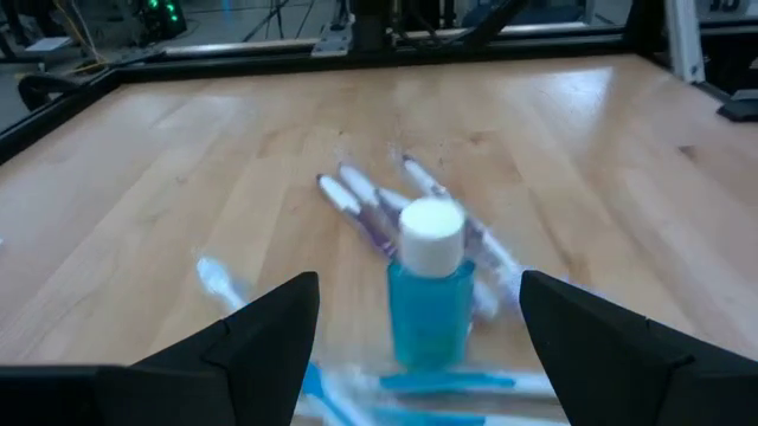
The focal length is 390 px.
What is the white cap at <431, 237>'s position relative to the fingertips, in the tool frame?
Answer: 0.6cm right, 0.5cm up and 2.2cm forward
